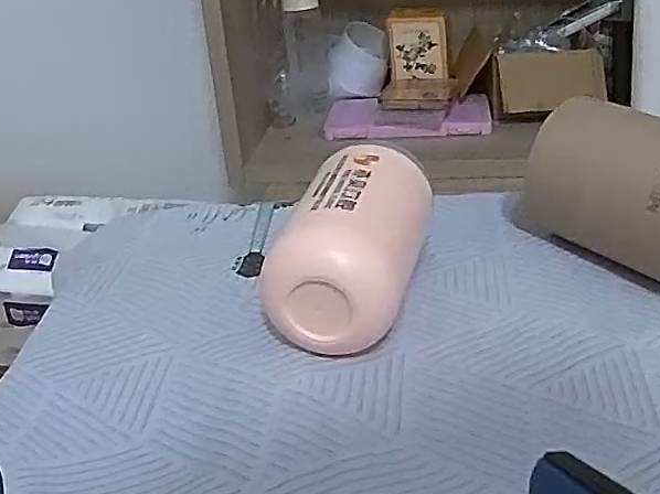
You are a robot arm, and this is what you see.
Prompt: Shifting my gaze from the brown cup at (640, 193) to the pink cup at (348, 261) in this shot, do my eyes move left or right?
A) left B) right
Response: A

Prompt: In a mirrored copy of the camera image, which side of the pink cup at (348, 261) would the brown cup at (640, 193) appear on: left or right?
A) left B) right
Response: A

